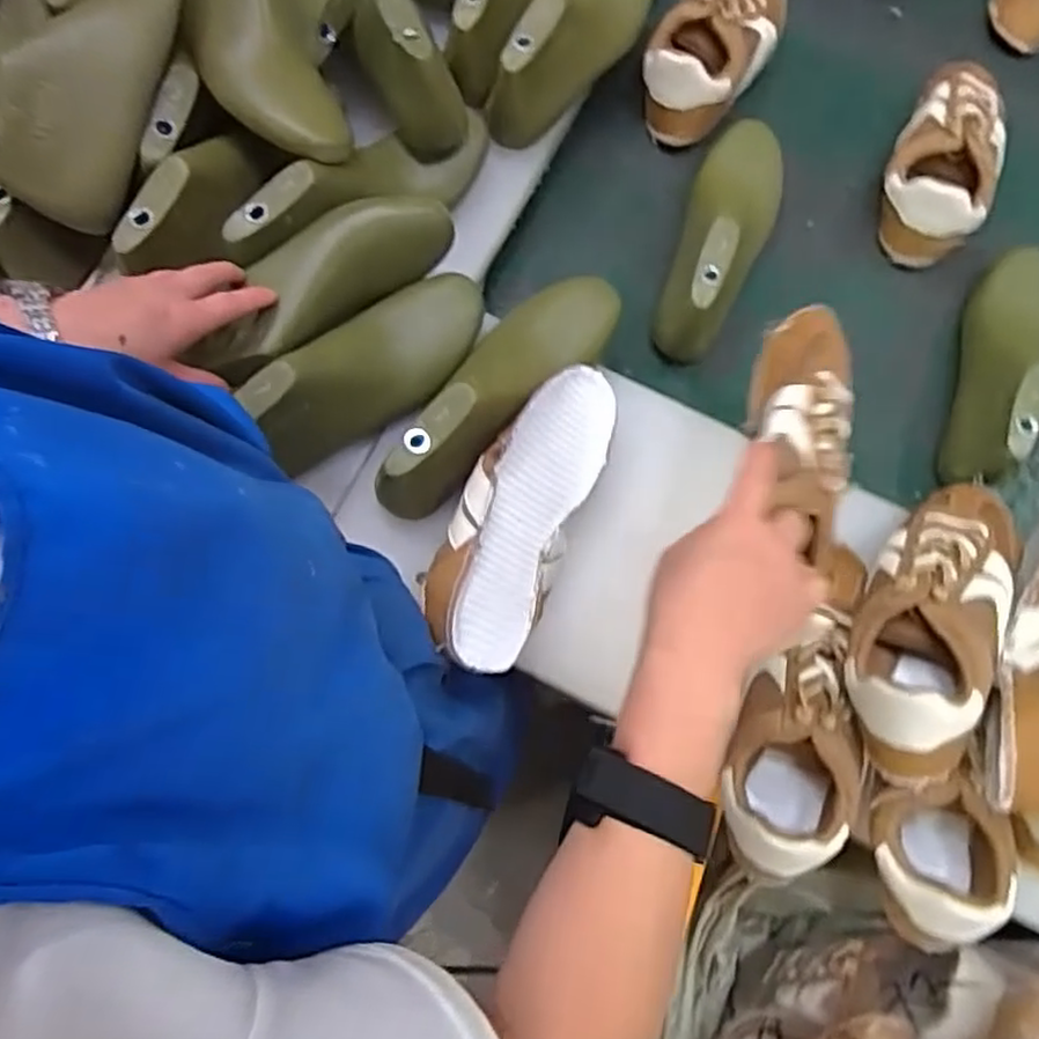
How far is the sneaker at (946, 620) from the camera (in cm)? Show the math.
Edges: (963, 483), (897, 781)
True span across the view ~ 20.7 cm
Span in the image = sqrt((963 - 897)**2 + (781 - 483)**2) = 305 px
Focal length ~ 790 px
Depth = focal length * true span / span in the image = 790 * 20.7 / 305 = 53.6 cm
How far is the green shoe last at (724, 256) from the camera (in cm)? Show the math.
Edges: (759, 120), (686, 363)
True span across the view ~ 22.0 cm
Span in the image = sqrt((759 - 686)**2 + (363 - 120)**2) = 254 px
Depth = focal length * true span / span in the image = 790 * 22.0 / 254 = 68.4 cm
